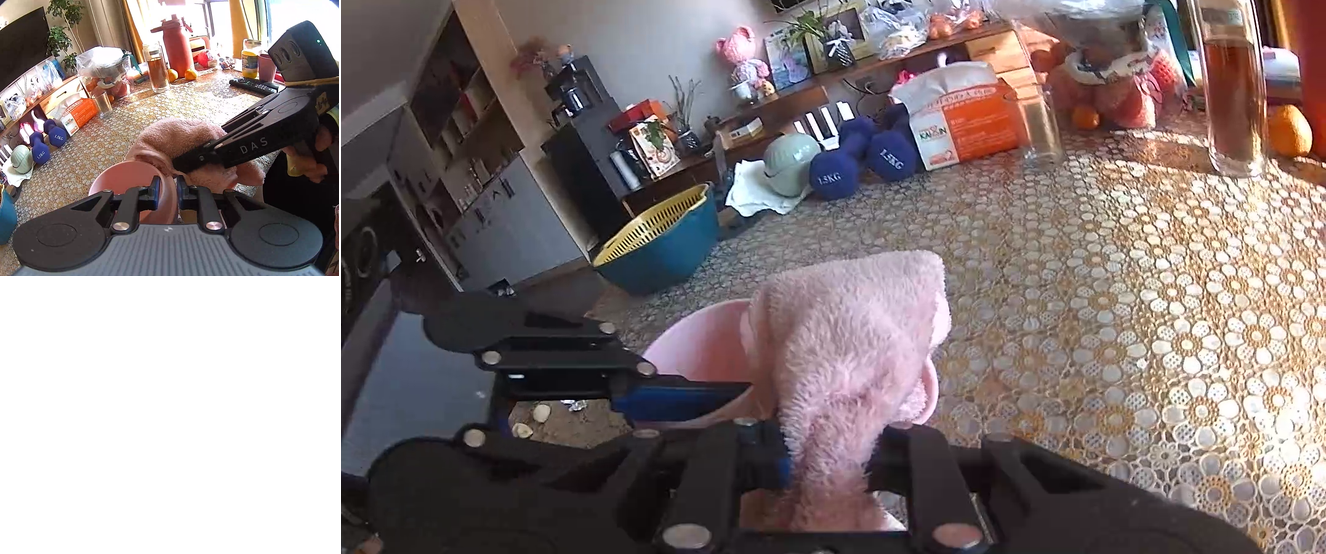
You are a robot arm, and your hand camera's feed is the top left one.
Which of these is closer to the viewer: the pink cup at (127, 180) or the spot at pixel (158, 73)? pink cup at (127, 180)
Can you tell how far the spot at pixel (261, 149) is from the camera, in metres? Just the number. 0.094
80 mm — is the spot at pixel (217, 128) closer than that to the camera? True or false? false
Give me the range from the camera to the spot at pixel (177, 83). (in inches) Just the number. 21.7
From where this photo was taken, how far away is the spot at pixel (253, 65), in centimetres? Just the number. 44.4
